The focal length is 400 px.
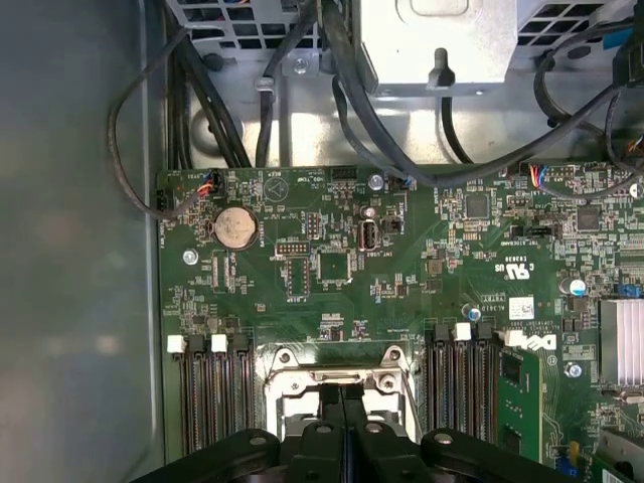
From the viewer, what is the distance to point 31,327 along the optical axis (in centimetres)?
11.5

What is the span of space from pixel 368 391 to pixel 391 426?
0.266 ft

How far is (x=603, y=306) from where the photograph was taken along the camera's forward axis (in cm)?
20.1

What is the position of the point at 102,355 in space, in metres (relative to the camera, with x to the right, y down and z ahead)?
(-0.083, 0.042, 0.152)

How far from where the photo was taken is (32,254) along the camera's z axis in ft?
0.381

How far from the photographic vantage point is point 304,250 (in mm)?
202

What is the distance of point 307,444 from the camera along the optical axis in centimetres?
10.3

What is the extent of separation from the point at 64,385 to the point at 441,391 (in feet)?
0.540

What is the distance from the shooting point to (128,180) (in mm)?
176

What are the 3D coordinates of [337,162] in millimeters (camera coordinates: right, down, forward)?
(10, -45, 216)

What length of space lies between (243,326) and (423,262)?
9.7 cm

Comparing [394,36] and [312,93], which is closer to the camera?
[394,36]

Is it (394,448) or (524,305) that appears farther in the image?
(524,305)

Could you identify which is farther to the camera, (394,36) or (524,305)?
(524,305)

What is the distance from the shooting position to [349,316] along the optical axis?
20.3 centimetres

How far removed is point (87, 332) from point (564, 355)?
0.221 meters

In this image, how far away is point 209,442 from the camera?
0.659ft

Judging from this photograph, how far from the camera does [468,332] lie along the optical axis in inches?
7.32

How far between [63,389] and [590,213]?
0.243 metres

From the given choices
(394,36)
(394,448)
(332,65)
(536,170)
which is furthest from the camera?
(332,65)

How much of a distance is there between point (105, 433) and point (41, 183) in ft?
0.316

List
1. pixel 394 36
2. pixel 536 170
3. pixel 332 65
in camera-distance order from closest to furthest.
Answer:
pixel 394 36 < pixel 536 170 < pixel 332 65

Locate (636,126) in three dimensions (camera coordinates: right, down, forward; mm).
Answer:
(175, -66, 218)
